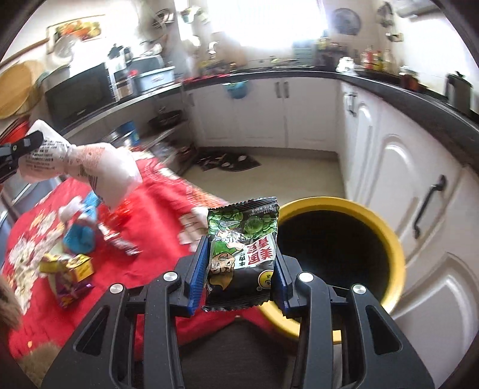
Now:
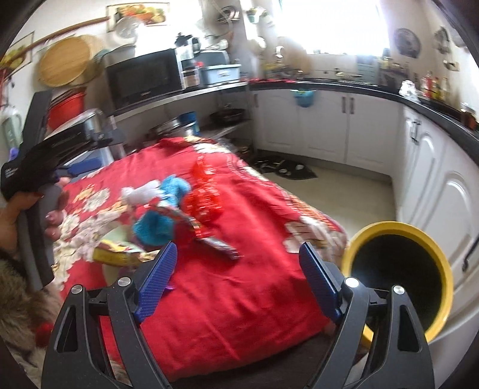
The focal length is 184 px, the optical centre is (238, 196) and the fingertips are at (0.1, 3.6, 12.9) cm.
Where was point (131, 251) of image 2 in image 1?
[61, 259]
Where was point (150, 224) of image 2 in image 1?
[77, 235]
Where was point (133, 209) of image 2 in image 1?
[65, 225]
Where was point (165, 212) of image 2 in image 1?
[83, 223]
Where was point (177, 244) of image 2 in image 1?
[97, 249]
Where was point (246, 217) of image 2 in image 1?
[150, 216]
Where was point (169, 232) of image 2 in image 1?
[90, 239]
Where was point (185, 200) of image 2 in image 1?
[99, 209]
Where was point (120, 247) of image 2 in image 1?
[55, 257]
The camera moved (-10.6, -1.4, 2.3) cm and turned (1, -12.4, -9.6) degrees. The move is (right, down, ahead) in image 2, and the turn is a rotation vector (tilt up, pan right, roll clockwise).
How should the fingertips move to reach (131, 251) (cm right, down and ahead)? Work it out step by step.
Match in image 1: (61, 259)
Lens distortion: too large to triangulate
Depth by eye: about 20.2 cm
Right of the camera: about -13.8 cm
Down from the camera: about 7.1 cm
Offset = (right, down, depth) - fingertips = (-13.8, 7.1, 20.2) - (0.1, 3.6, 12.9) = (-13.9, 3.5, 7.3) cm
Would the fingertips close on that exact spot? no
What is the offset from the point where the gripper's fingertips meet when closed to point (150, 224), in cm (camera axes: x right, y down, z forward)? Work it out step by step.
Match in image 1: (77, 235)
Lens distortion: too large to triangulate
Depth by eye: about 26.7 cm
Right of the camera: about -14.0 cm
Down from the camera: about 4.4 cm
Offset = (right, down, depth) - fingertips = (-14.0, 4.4, 26.7) - (0.1, 3.6, 12.9) = (-14.1, 0.8, 13.8) cm
Would the fingertips close on that exact spot? no
